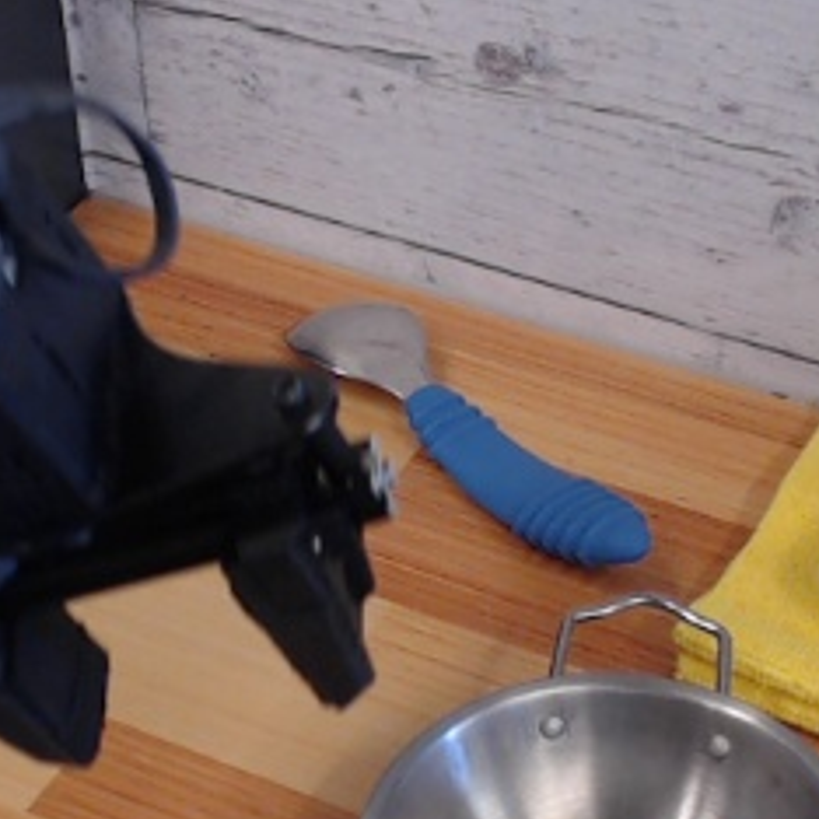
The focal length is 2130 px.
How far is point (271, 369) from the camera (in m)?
0.328
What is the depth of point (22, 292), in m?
0.317
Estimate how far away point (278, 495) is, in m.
0.333
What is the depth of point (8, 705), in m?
0.369
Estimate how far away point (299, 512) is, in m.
0.334
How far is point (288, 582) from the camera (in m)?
0.339
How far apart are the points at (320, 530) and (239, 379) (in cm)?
2.8
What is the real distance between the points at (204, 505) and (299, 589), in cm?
2.1
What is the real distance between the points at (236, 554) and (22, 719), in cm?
6.3
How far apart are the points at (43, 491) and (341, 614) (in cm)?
5.4
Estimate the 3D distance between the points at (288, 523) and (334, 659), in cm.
3.7
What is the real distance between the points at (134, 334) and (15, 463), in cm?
3.8
